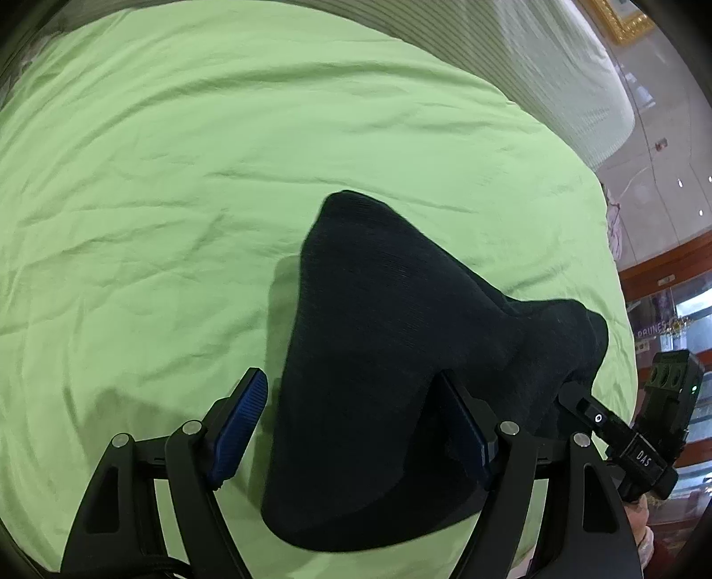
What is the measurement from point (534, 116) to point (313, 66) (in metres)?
0.47

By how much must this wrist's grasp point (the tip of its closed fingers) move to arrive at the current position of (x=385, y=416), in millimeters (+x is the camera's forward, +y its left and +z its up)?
(-22, -14, -15)

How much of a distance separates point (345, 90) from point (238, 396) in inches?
10.09

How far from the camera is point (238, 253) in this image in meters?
0.14

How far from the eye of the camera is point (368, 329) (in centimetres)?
11.7

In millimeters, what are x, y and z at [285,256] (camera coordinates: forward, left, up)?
(153, 39, 25)

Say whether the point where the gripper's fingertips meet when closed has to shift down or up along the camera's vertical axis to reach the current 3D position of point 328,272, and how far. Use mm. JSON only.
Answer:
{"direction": "up", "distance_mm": 47}

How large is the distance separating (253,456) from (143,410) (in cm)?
6.5

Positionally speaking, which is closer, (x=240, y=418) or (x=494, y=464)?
(x=494, y=464)

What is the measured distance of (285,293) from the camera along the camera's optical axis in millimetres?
151

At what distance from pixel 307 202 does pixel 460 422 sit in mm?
145

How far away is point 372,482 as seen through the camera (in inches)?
4.00

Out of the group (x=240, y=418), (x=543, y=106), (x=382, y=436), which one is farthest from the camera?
(x=543, y=106)

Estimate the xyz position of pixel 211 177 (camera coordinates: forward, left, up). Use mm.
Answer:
(143, 89, 76)

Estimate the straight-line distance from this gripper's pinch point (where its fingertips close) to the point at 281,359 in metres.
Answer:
0.04

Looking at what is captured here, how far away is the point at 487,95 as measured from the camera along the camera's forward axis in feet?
1.00

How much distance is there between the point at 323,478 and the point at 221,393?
0.220 ft

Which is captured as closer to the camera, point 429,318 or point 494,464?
point 494,464

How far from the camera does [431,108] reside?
0.25m

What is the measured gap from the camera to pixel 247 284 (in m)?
0.14

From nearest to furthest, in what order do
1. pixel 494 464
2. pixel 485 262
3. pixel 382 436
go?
pixel 494 464
pixel 382 436
pixel 485 262

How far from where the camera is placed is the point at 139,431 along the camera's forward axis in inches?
3.98

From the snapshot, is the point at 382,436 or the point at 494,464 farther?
the point at 382,436

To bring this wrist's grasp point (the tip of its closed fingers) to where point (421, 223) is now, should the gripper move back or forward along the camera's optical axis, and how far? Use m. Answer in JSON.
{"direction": "forward", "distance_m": 0.072}

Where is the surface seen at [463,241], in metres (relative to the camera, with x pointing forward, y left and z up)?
(0.215, -0.093, 0.049)

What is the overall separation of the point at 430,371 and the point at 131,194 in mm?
197

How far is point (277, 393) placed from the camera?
137mm
